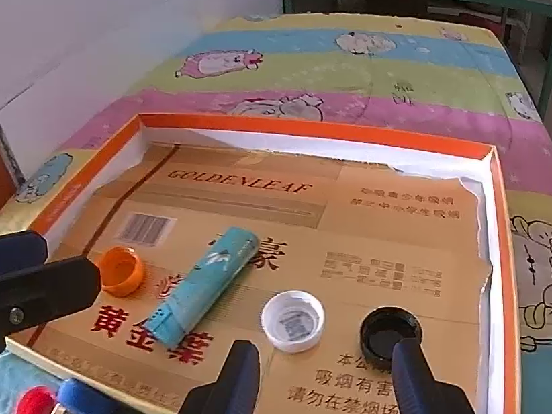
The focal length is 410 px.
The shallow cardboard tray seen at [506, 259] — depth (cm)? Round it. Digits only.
21
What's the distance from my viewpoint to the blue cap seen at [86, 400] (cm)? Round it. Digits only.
15
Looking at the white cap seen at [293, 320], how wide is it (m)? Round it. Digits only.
0.03
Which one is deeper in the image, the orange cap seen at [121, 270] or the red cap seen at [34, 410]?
orange cap
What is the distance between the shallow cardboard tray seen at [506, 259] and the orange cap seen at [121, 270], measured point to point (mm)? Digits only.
224
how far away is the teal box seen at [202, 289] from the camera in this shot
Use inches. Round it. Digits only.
8
